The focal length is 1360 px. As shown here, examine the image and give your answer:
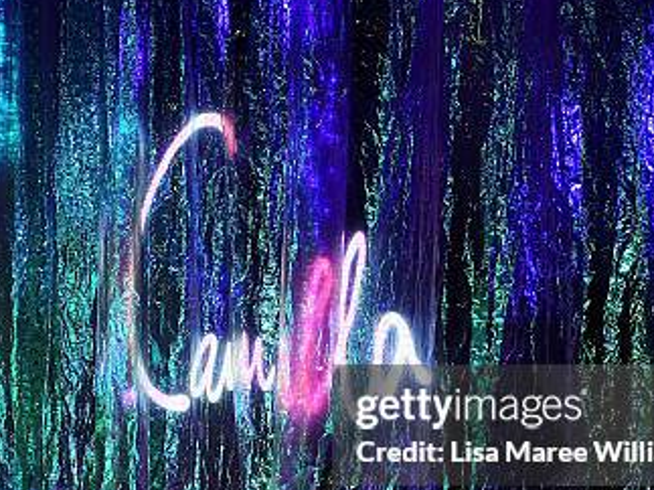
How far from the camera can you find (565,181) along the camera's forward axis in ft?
10.3

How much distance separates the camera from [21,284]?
634cm

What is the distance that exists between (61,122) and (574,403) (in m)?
3.45

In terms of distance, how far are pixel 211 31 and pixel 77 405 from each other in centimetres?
192

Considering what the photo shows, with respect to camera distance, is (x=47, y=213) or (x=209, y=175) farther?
(x=47, y=213)

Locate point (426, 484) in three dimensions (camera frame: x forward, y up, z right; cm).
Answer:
(344, -60, 25)

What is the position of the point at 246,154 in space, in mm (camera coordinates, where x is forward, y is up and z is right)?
(4352, 287, -258)

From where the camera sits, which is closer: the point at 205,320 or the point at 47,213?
the point at 205,320

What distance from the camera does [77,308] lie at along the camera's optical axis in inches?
226

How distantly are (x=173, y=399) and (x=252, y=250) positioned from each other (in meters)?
0.77

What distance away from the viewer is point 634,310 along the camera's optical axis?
299 cm

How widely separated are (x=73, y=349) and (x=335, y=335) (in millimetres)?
2299

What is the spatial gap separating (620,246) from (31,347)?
3.83 metres

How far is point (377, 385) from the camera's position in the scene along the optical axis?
359 centimetres

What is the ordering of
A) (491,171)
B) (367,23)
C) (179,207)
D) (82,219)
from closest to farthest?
1. (491,171)
2. (367,23)
3. (179,207)
4. (82,219)

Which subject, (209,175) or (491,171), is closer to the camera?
(491,171)

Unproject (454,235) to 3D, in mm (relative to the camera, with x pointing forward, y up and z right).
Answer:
(3460, 22, 319)

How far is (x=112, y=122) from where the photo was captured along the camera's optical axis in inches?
214

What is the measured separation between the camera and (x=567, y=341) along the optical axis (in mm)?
3111

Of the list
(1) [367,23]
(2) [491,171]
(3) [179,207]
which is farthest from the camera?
(3) [179,207]

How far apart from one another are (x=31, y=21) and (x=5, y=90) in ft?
1.31

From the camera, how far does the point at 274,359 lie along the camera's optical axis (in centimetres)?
403

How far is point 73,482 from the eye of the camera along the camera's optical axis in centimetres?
568
